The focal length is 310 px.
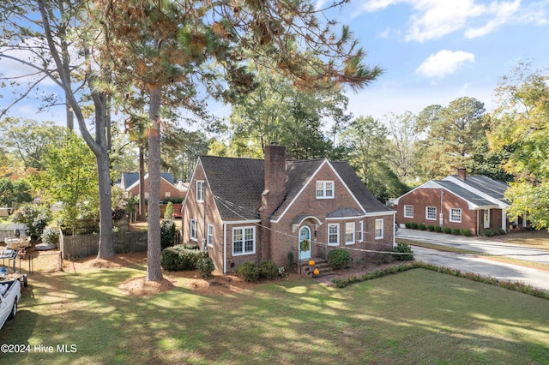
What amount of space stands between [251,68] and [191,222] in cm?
1135

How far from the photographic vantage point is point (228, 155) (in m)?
34.9

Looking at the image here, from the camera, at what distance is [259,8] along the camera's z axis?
720 cm

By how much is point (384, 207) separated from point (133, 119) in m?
17.2

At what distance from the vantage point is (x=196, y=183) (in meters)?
20.3

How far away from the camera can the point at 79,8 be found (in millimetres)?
8758

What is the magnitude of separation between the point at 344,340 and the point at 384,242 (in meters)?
13.2

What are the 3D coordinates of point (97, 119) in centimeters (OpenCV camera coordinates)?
(-1120, -399, 1991)

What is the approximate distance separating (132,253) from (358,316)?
1645 centimetres

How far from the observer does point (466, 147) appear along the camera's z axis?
161 ft

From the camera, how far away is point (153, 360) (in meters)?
8.75

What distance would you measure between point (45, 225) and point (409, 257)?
2654 cm

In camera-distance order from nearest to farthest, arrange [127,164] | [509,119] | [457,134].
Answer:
[509,119] < [457,134] < [127,164]

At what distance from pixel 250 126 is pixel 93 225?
16528 millimetres

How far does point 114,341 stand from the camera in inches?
384

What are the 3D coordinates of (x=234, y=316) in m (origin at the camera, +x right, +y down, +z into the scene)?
(-1.50, 5.05, 11.84)

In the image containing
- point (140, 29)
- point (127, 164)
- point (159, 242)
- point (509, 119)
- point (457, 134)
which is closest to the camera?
point (140, 29)

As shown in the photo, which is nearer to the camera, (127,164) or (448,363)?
(448,363)

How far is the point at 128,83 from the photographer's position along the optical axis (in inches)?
488

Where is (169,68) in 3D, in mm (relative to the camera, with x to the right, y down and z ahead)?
(-3199, -3460, 9586)

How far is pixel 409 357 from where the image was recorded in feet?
29.8

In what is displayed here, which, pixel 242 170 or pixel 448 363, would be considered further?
pixel 242 170

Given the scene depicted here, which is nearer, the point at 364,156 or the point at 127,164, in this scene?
the point at 364,156
